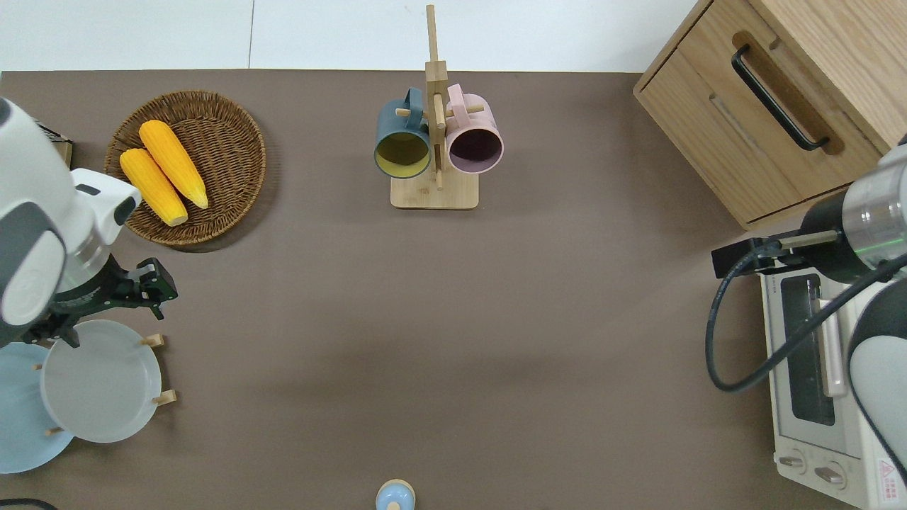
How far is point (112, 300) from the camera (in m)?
0.525
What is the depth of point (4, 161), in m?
0.328
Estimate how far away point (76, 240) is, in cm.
41.7
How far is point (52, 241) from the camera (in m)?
0.358
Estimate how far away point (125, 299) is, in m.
0.539
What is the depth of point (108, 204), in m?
0.464
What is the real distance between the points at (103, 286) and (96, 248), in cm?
5.8
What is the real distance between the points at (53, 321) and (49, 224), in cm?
25.8
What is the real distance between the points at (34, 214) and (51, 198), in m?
0.034
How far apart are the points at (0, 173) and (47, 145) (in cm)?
4.7
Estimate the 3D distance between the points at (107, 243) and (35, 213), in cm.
12.0
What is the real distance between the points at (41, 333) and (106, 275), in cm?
13.1
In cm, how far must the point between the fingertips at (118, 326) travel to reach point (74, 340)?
4.5
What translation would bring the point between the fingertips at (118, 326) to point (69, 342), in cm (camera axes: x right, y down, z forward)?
-2.9, 1.3, -3.9
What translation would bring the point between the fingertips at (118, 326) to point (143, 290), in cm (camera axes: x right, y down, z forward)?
4.3, -4.5, -2.1
